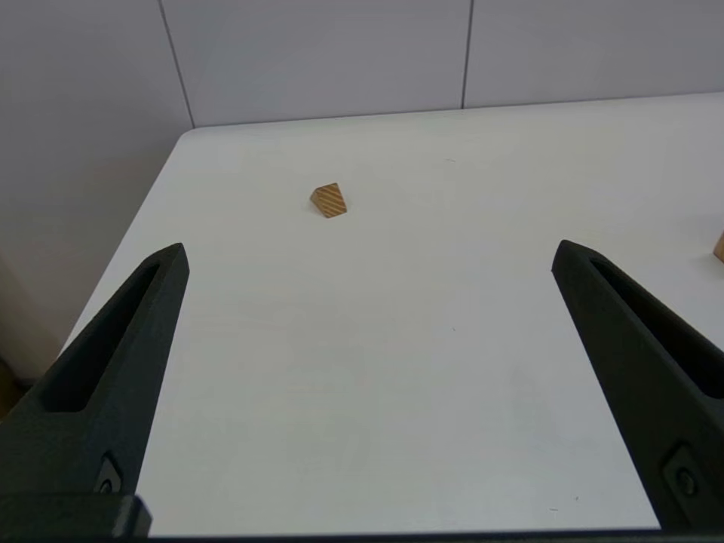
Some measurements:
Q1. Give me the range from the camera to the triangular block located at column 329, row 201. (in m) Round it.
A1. 0.52 m, roughly.

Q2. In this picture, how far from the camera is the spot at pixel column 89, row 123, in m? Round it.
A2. It's 0.69 m away.

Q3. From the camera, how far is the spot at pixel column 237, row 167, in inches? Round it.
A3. About 24 in from the camera.

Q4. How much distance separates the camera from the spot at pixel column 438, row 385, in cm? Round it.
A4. About 35 cm.

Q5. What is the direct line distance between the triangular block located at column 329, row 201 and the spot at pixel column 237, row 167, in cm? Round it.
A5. 16 cm

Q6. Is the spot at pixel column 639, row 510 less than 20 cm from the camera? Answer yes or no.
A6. no

